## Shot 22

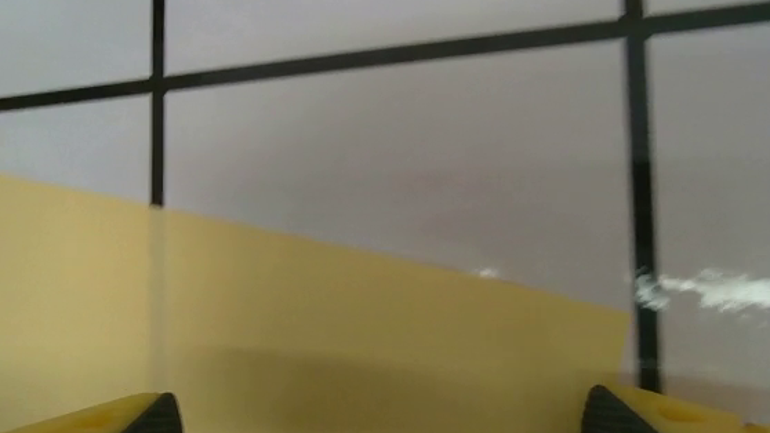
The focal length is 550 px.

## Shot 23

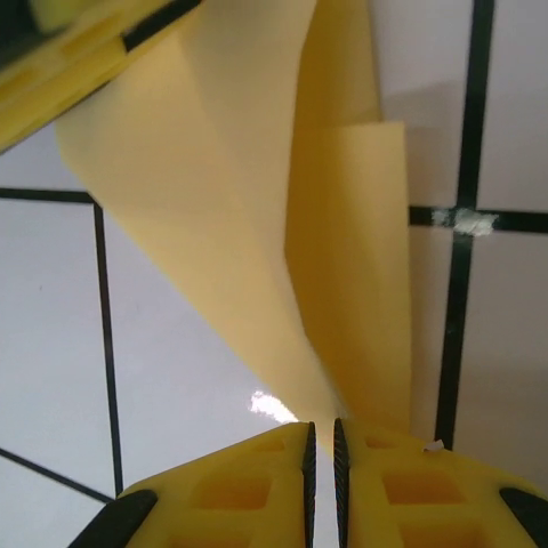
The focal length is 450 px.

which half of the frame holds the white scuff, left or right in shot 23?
right
